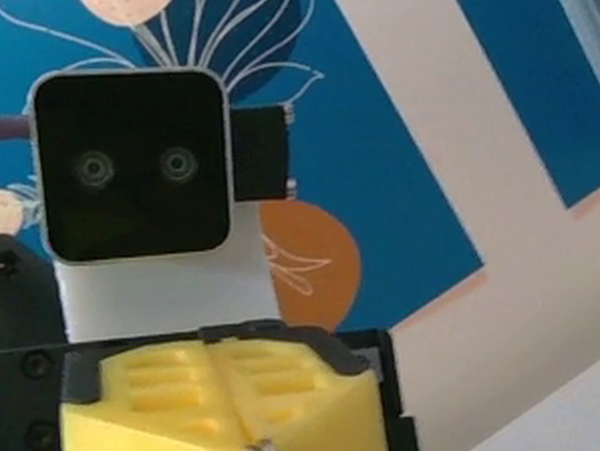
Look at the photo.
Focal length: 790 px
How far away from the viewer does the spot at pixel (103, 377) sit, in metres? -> 0.13 m
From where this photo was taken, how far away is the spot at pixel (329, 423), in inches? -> 4 in
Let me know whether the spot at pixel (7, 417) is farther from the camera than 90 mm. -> yes
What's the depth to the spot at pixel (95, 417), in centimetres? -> 11 cm
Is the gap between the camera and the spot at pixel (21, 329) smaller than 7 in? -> no
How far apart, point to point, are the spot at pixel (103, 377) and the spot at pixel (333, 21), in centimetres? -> 68 cm
